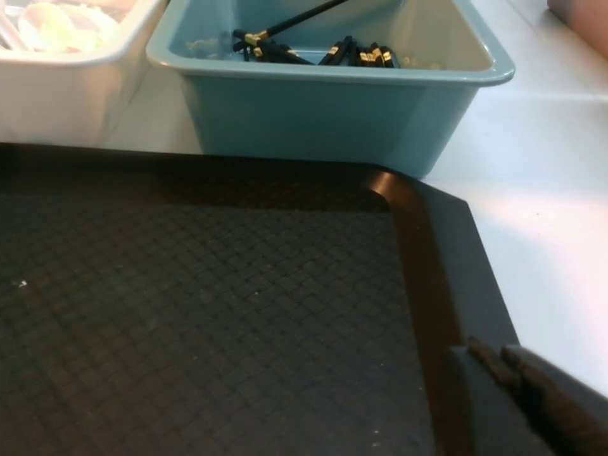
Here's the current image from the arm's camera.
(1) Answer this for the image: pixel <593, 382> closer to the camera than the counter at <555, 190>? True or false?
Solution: true
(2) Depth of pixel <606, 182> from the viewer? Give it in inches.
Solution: approx. 16.7 in
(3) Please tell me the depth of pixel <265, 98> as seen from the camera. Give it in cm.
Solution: approx. 36.0 cm
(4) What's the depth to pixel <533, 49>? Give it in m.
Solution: approx. 0.642 m
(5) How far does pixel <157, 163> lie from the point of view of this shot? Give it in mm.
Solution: approx. 397 mm
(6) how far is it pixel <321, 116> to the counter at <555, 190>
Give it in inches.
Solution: approx. 6.9 in
